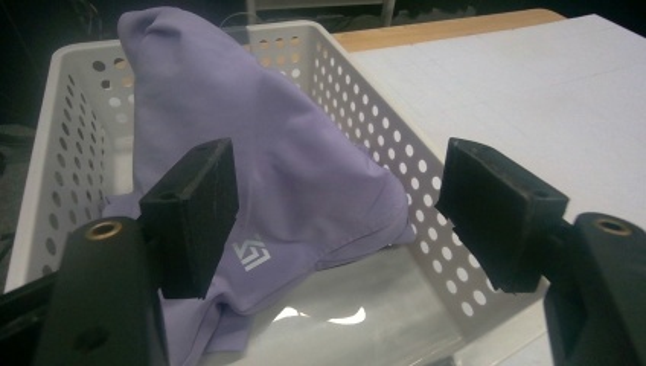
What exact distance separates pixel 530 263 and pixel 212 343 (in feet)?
0.560

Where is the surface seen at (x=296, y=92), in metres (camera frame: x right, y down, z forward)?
(-0.014, -0.046, 0.167)

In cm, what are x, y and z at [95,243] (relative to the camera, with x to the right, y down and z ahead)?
(-4.6, 1.2, 6.7)

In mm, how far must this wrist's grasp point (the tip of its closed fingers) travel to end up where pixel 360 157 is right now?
73

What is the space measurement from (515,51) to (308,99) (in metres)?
0.457

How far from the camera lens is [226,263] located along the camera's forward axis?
0.193 m

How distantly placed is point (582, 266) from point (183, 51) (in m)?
0.160

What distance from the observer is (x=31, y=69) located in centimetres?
103.3

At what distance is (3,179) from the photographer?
1.054m

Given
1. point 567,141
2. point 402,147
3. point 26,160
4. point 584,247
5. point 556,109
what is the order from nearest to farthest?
point 584,247, point 402,147, point 567,141, point 556,109, point 26,160

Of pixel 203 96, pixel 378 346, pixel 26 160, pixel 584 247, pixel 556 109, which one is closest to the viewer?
pixel 584 247

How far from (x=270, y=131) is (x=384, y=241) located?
10.2 cm

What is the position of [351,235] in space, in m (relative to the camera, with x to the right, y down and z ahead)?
(0.017, 0.032, 0.203)

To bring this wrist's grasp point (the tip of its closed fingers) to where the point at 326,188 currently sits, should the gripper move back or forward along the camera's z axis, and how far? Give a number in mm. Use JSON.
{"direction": "forward", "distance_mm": 71}

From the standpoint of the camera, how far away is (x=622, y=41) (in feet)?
1.738

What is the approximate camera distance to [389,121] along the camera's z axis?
22.8 cm

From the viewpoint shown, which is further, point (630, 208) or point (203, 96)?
point (630, 208)

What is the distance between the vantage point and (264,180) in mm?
177

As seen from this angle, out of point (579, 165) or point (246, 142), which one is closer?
point (246, 142)

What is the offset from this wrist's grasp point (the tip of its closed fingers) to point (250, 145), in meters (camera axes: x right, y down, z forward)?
(-0.041, -0.014, 0.056)

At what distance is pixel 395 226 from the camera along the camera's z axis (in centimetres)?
20.4

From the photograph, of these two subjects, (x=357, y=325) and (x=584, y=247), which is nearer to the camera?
(x=584, y=247)

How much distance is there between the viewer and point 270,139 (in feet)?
0.557

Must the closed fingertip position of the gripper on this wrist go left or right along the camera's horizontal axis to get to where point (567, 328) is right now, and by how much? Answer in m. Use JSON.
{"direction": "right", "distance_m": 0.043}

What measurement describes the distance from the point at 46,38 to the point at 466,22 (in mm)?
1191

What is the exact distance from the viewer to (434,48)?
474 millimetres

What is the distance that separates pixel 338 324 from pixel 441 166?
0.115 meters
